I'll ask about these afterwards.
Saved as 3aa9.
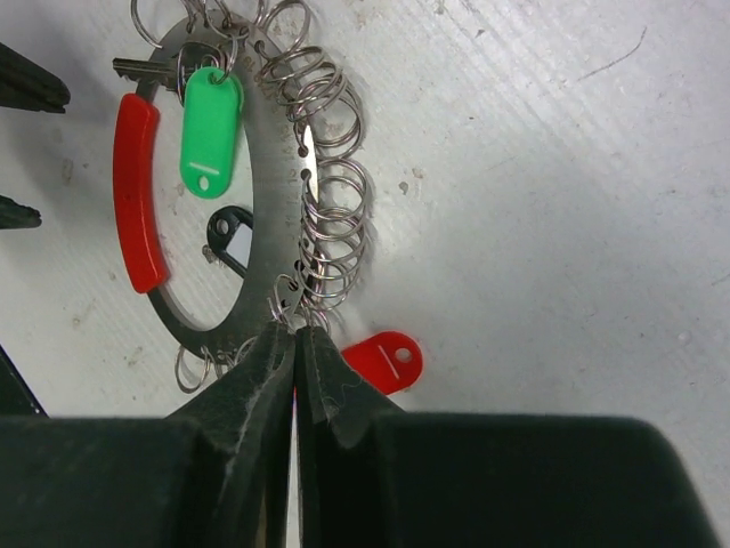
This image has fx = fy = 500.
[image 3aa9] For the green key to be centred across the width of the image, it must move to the right.
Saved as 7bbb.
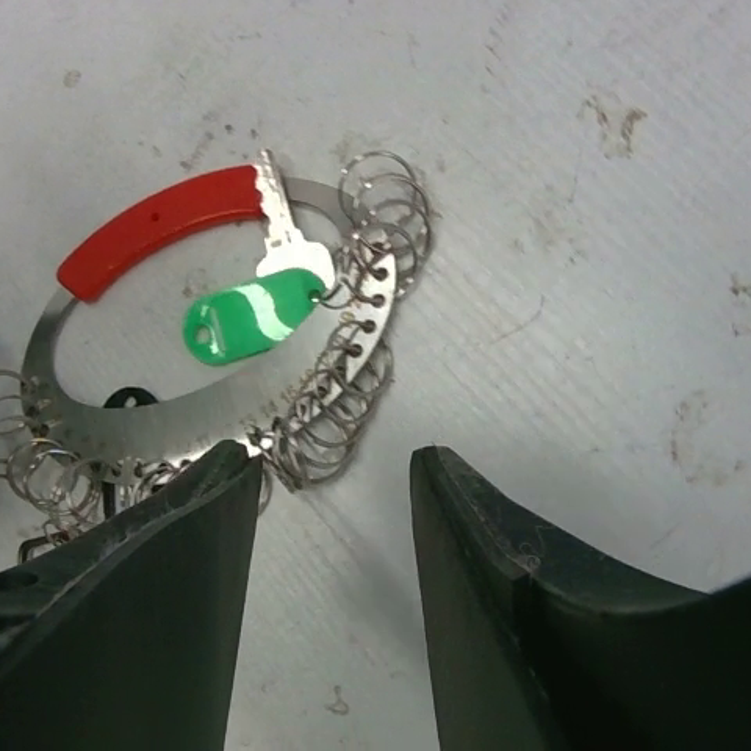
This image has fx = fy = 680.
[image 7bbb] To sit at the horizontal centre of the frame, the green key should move right.
